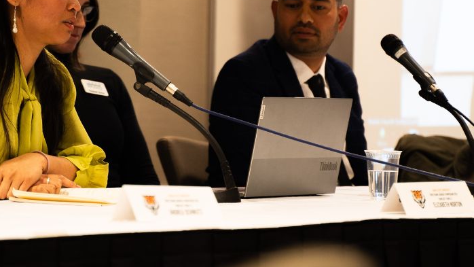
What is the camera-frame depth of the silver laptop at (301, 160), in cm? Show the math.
Edge pixels: (251, 157), (346, 157)
True span parallel to the image plane ≈ 19.7 cm
Apparent span = 346 − 251 = 95 px
Focal length ≈ 1630 px
Distance = focal length × true span ÷ apparent span = 1630 × 19.7 ÷ 95 = 338.0 cm
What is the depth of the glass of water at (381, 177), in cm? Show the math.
Edge pixels: (382, 149), (382, 199)
True span parallel to the image plane ≈ 10.5 cm
Apparent span = 199 − 149 = 50 px
Distance = focal length × true span ÷ apparent span = 1630 × 10.5 ÷ 50 = 342.3 cm
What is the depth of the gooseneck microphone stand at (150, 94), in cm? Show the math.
Edge pixels: (140, 76), (234, 202)
True span parallel to the image plane ≈ 31.1 cm
Apparent span = √((234 − 140)² + (202 − 76)²) = 157 px
Distance = focal length × true span ÷ apparent span = 1630 × 31.1 ÷ 157 = 322.9 cm
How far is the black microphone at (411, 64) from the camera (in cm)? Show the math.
Edge pixels: (387, 34), (443, 100)
True span parallel to the image plane ≈ 18.4 cm
Apparent span = √((443 − 387)² + (100 − 34)²) = 87 px
Distance = focal length × true span ÷ apparent span = 1630 × 18.4 ÷ 87 = 344.7 cm
